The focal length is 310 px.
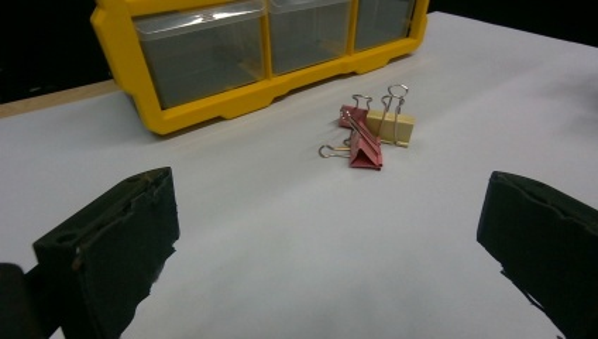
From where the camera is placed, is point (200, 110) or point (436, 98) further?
point (436, 98)

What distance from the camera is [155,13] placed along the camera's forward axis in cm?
23.8

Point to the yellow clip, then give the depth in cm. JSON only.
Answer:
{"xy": [389, 127], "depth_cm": 27.7}

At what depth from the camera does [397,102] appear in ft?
1.148

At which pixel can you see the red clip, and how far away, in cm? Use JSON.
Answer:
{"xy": [364, 147], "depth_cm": 25.9}

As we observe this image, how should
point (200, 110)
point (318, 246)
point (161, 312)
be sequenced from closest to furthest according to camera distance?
point (161, 312)
point (318, 246)
point (200, 110)

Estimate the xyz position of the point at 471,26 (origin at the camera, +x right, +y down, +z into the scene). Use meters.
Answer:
(0.324, -0.269, 0.569)

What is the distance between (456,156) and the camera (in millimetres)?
274

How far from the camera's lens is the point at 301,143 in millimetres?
290

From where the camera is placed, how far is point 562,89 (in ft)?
1.228

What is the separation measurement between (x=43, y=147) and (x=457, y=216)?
365 mm

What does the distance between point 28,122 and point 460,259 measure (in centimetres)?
41.9

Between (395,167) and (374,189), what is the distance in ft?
0.119

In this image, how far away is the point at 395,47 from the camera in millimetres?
421

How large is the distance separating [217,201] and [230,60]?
0.150 metres

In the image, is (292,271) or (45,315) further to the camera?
(292,271)

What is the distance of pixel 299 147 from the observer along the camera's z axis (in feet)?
0.935

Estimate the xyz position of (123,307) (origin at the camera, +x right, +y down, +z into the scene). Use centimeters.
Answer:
(-3.8, 3.0, 6.6)

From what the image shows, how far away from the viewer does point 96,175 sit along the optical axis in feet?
0.839
